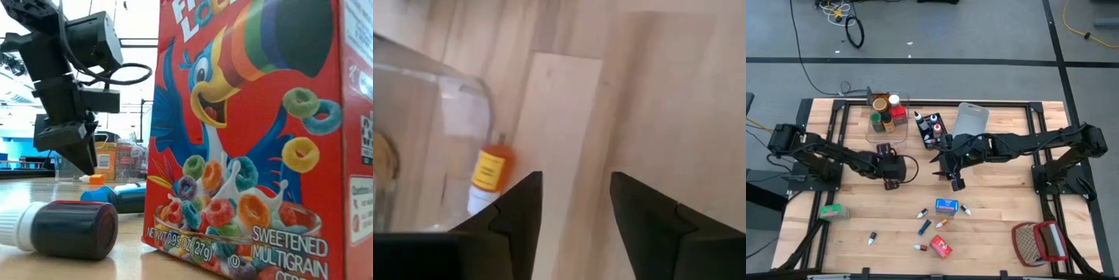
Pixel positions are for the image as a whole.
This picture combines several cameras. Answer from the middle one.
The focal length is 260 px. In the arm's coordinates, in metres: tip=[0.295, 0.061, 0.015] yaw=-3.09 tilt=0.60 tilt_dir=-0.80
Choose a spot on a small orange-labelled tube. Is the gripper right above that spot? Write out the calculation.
Small orange-labelled tube: pixel (488, 173)
Where the gripper would land: (595, 181)
Offset right in the picture ≈ -0.053 m
Offset up in the picture ≈ 0.004 m
Picture right, in the arm's axes = (cos(yaw), sin(yaw)) = (cos(-3.09), sin(-3.09)) = (-0.999, -0.052)
Picture up, in the arm's axes = (-sin(yaw), cos(yaw)) = (0.052, -0.999)
Move = offset right × picture right + offset up × picture up = -0.053 × (-0.999, -0.052) + 0.004 × (0.052, -0.999) = (0.053, -0.001) m
New position = tip + move = (0.295, 0.061) + (0.053, -0.001) = (0.348, 0.060) m
Length of the move = √(0.053² + (-0.001)²) = 0.053 m
Lined up (within 0.02 m)? 0.053 ≥ 0.02, so no
